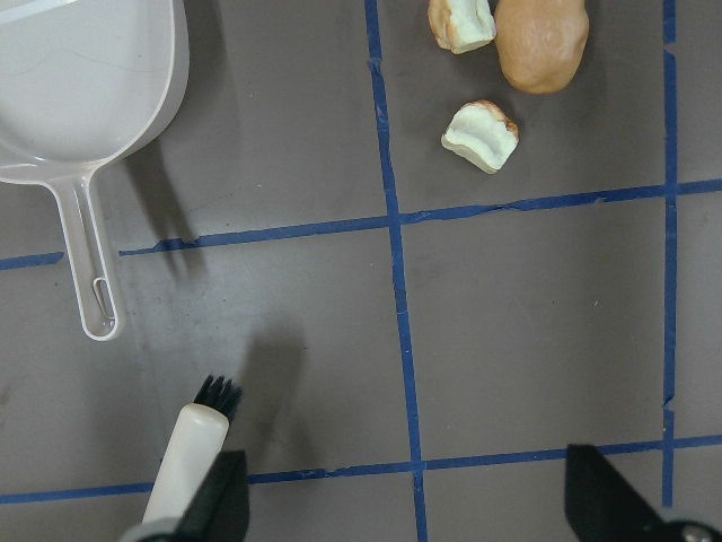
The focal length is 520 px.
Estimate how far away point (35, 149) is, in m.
0.459
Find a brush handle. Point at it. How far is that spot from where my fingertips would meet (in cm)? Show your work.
Where the fingertips would meet: pixel (401, 460), depth ≈ 16.0 cm
Brush handle: pixel (201, 426), depth ≈ 40.3 cm
Forward = object depth − fingertip depth = 40.3 − 16.0 = 24.3 cm
Right of the fingertips ≈ -13.6 cm
Down from the fingertips ≈ 6.1 cm
Distance = √(forward² + right² + down²) = √(24.3² + (-13.6)² + 6.1²) = 28.5 cm
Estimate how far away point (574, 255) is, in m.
0.459
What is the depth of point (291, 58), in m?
0.435
